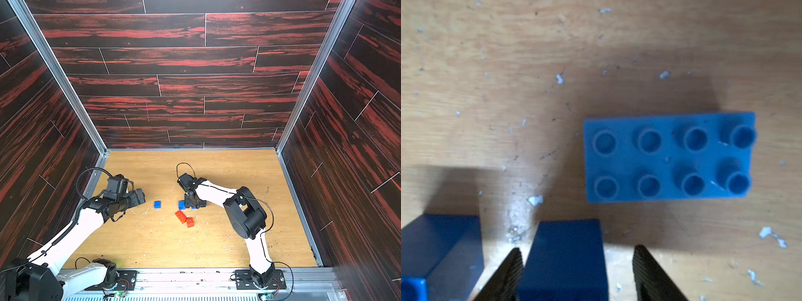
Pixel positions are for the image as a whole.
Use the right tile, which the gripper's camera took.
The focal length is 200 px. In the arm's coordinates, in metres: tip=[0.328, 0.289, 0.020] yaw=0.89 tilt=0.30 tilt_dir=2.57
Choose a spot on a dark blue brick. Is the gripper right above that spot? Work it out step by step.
Dark blue brick: at (565, 270)
Spot straight below the gripper: (574, 258)
Gap right in the picture ~ -0.002 m
Gap up in the picture ~ 0.012 m (measured in the arm's xy plane; from this camera angle, the point appears below the landing spot)
Picture right, in the arm's axes = (cos(yaw), sin(yaw)) = (cos(0.89), sin(0.89)) = (0.629, 0.777)
Picture up, in the arm's axes = (-sin(yaw), cos(yaw)) = (-0.777, 0.629)
Move = gap right * picture right + gap up * picture up = -0.002 * (0.629, 0.777) + 0.012 * (-0.777, 0.629) = (-0.011, 0.006) m
Target = tip + move = (0.328, 0.289) + (-0.011, 0.006) = (0.317, 0.295) m
Distance to move = sqrt((-0.011)**2 + 0.006**2) = 0.013 m
Lined up (within 0.02 m)? 0.013 < 0.02, so yes
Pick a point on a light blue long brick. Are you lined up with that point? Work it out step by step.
Light blue long brick: at (668, 157)
Spot straight below the gripper: (574, 258)
Gap right in the picture ~ 0.036 m
Gap up in the picture ~ 0.049 m
Picture right, in the arm's axes = (cos(yaw), sin(yaw)) = (cos(0.89), sin(0.89)) = (0.629, 0.777)
Picture up, in the arm's axes = (-sin(yaw), cos(yaw)) = (-0.777, 0.629)
Move = gap right * picture right + gap up * picture up = 0.036 * (0.629, 0.777) + 0.049 * (-0.777, 0.629) = (-0.015, 0.059) m
Target = tip + move = (0.328, 0.289) + (-0.015, 0.059) = (0.313, 0.348) m
Distance to move = sqrt((-0.015)**2 + 0.059**2) = 0.061 m
Lined up (within 0.02 m)? 0.061 >= 0.02, so no
